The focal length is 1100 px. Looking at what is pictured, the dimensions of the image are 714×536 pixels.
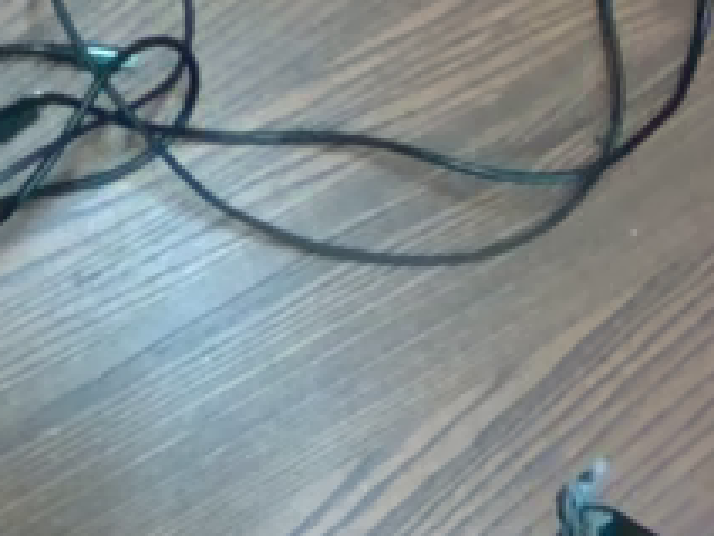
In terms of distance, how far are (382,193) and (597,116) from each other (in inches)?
4.46

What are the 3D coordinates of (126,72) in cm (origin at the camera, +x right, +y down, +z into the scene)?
(-11.0, -9.3, 51.3)

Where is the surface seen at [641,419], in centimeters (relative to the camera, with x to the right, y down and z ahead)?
(12.3, 6.7, 54.5)

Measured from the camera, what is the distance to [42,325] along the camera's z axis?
0.49 meters

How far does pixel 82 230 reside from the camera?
0.50 metres

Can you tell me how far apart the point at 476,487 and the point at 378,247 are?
114 mm

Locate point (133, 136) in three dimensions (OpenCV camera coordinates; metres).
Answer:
(-0.106, -0.062, 0.510)

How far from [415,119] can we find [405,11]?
0.181 ft

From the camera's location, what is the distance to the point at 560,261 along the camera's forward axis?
54.8 cm

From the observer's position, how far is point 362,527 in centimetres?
51.0

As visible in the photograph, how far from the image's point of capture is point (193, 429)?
0.50 metres

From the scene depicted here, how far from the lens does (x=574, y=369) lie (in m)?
0.54

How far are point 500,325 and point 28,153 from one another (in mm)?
233

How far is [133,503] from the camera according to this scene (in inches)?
19.19

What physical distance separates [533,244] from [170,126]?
7.05 inches

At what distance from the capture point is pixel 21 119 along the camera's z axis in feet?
1.63

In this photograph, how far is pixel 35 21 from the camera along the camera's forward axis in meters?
0.51

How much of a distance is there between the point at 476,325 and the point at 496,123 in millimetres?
98
